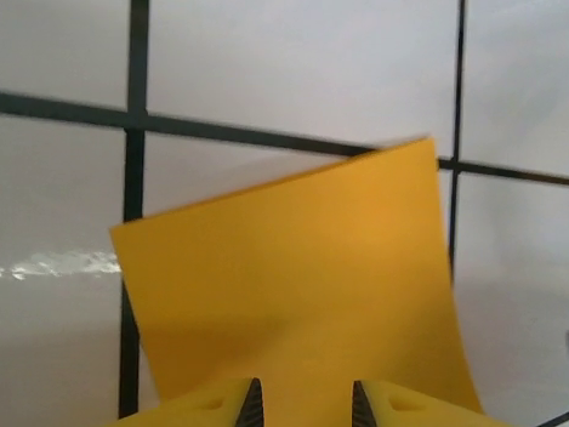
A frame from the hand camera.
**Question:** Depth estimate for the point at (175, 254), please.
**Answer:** Roughly 0.10 m

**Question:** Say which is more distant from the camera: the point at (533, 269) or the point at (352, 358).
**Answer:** The point at (533, 269)

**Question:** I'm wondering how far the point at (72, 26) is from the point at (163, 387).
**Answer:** Roughly 0.07 m

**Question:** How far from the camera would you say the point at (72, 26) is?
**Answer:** Roughly 0.09 m

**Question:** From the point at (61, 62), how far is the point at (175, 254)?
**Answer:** Roughly 0.04 m

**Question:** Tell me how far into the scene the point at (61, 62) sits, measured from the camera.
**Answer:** Roughly 0.09 m

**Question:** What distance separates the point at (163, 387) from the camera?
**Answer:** Roughly 0.10 m

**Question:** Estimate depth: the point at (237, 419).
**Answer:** Roughly 0.08 m

